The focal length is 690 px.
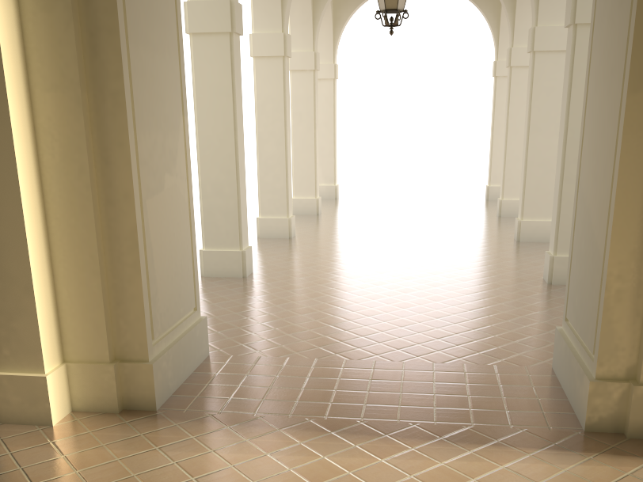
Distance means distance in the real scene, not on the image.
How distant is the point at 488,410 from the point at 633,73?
2.77 meters

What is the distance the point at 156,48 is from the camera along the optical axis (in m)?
6.05

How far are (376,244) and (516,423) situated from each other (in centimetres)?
849

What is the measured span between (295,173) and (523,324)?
10.9 m

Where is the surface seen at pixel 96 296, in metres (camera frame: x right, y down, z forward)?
(-1.82, 0.45, 5.62)

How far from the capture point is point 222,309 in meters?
9.03

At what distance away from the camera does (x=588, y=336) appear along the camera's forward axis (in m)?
5.52

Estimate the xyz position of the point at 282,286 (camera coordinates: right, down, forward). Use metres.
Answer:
(-0.58, 0.68, 10.34)

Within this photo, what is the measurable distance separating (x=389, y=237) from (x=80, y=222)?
9.70 meters

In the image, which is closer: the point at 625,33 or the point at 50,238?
the point at 625,33

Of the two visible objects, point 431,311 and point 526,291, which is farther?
point 526,291

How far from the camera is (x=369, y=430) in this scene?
5.34m

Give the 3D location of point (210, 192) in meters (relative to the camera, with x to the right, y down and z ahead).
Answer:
(-1.70, -0.72, 10.84)

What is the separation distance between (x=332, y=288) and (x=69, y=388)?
16.3 ft

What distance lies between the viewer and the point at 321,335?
7844 mm

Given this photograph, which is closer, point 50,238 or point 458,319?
point 50,238

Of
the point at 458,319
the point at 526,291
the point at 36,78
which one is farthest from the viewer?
the point at 526,291

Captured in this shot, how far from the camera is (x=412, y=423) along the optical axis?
17.9 ft

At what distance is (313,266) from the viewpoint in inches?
464

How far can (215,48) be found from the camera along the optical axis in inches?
412

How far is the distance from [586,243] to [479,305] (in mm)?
3379

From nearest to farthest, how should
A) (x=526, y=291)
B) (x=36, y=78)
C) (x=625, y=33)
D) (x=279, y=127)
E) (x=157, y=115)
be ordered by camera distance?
(x=625, y=33) → (x=36, y=78) → (x=157, y=115) → (x=526, y=291) → (x=279, y=127)

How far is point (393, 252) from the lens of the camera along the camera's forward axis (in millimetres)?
13015
